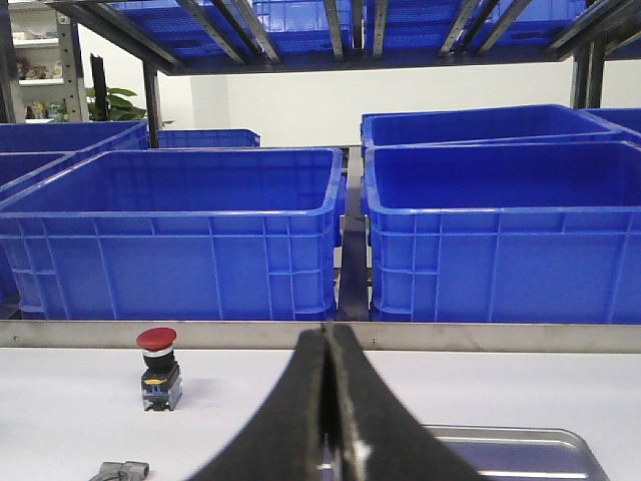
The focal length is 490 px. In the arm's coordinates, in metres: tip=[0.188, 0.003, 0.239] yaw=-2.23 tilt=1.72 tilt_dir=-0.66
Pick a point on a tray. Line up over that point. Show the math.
Tray: pixel (541, 445)
Going straight down, the gripper lands: below the image
Offset right in the image ≈ 0.169 m
Offset up in the image ≈ 0.271 m
Image right, in the arm's axes = (cos(yaw), sin(yaw)) = (cos(-2.23), sin(-2.23)) = (-0.612, -0.790)
Image up, in the arm's axes = (-sin(yaw), cos(yaw)) = (0.790, -0.612)
Move = offset right × image right + offset up × image up = 0.169 × (-0.612, -0.790) + 0.271 × (0.790, -0.612) = (0.111, -0.299) m
Target = tip + move = (0.188, 0.003) + (0.111, -0.299) = (0.299, -0.296) m
Length of the move = √(0.111² + (-0.299)²) = 0.319 m
Lined up before moving (within 0.02 m)? 0.319 ≥ 0.02, so no
